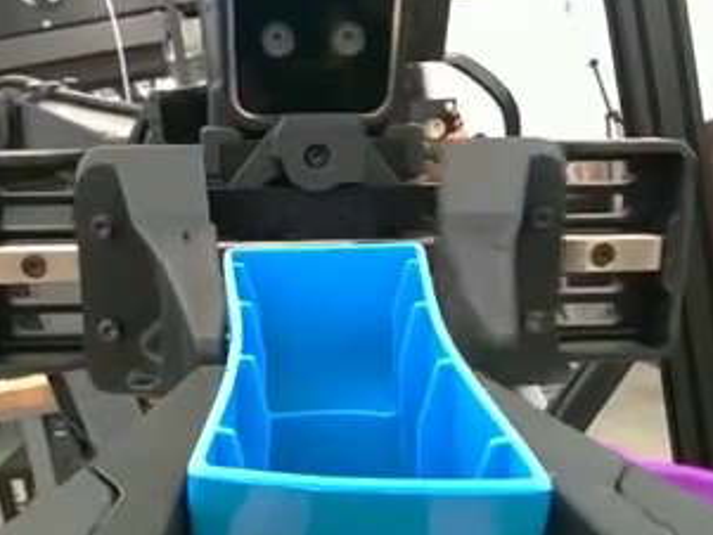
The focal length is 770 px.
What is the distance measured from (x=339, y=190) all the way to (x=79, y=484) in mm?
136

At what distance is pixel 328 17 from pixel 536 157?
0.06m

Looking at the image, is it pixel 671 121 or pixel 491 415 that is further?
pixel 671 121

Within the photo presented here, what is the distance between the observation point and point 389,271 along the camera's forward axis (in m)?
0.13

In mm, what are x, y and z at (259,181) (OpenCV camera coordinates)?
(-25, -22, 197)

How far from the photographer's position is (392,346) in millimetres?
127

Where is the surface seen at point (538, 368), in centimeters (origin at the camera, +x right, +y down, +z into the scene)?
(4.3, 2.4, 19.1)

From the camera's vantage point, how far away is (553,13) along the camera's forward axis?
13.032 ft

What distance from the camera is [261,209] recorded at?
19.3cm

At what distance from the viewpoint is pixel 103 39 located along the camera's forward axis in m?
4.50

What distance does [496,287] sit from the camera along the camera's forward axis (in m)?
0.15

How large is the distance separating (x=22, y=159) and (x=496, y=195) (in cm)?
11.3

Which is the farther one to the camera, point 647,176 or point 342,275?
point 647,176

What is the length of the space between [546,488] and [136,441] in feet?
0.13

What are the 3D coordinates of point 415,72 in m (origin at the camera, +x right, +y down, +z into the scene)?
(0.015, -0.053, 0.211)

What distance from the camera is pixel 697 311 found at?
490 millimetres

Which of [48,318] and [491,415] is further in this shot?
[48,318]

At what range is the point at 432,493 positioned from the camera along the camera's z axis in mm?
67

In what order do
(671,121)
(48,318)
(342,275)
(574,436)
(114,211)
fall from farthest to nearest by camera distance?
(671,121)
(48,318)
(114,211)
(342,275)
(574,436)

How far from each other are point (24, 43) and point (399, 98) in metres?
4.85

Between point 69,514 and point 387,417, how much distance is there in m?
0.07

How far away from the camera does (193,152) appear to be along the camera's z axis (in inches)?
6.81

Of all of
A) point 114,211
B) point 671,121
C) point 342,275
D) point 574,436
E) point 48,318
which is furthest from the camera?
point 671,121
